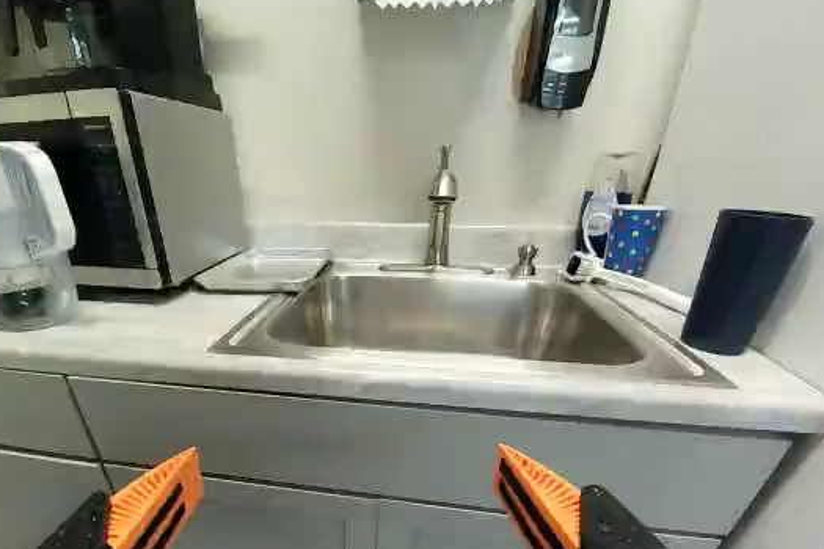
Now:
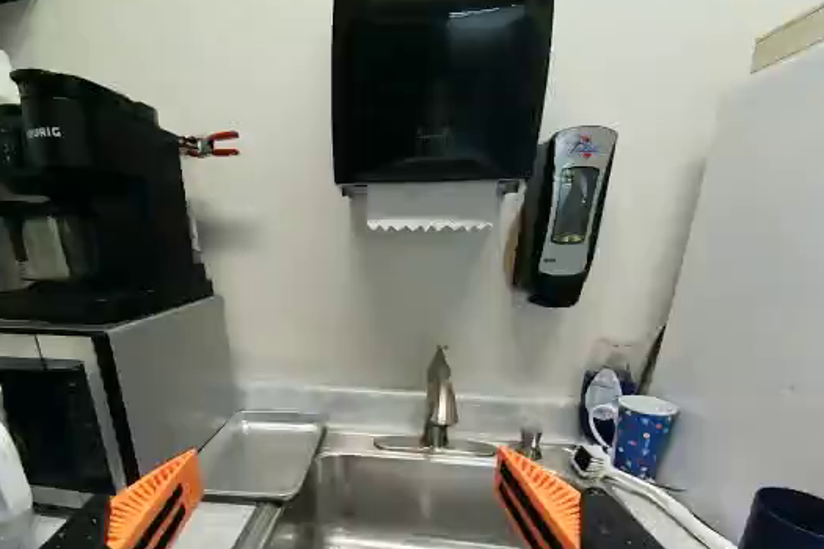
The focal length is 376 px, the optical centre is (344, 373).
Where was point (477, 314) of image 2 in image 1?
[483, 135]
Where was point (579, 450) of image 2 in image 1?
[571, 259]
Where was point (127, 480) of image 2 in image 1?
[156, 256]
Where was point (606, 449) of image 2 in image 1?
[597, 257]
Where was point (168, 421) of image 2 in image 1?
[187, 216]
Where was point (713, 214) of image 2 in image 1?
[713, 3]
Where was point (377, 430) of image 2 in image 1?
[381, 260]
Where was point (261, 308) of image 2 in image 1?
[268, 137]
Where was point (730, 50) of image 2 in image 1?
out of view
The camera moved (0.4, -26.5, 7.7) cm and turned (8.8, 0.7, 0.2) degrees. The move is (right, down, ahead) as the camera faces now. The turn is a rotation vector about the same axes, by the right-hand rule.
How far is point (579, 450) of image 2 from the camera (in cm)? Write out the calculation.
Same point in image 1: (571, 259)
Lens distortion: small
Corrected for the turn = (571, 259) rotated by (-8.8, -0.7, -0.2) degrees = (557, 320)
Shift in y = 320 - 450 = -130 px
Pixels from centre = 320 - 373 = -53 px
Depth = (focal length * move down - pixels from centre * move ahead) / shift = (376 * (-26.5) - (-53) * 7.7) / (-130) = (-9964 - (-408.1)) / (-130) = -9555.9 / (-130) = 73.5 cm
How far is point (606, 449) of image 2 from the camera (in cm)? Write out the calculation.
Same point in image 1: (597, 257)
Lens distortion: small
Corrected for the turn = (597, 257) rotated by (-8.8, -0.7, -0.2) degrees = (582, 318)
Shift in y = 318 - 449 = -131 px
Pixels from centre = 318 - 373 = -55 px
Depth = (focal length * move down - pixels from centre * move ahead) / shift = (376 * (-26.5) - (-55) * 7.7) / (-131) = (-9964 - (-423.5)) / (-131) = -9540.5 / (-131) = 72.8 cm
